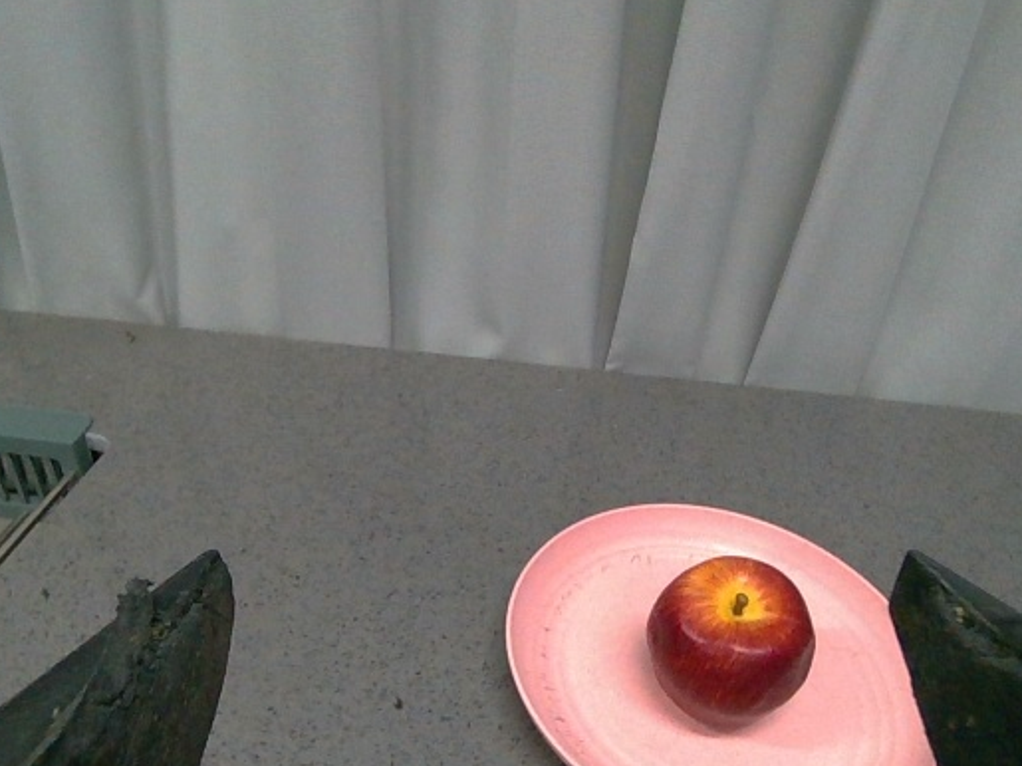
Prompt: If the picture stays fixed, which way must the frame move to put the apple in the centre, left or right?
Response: Right.

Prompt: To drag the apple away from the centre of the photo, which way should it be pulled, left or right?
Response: Right.

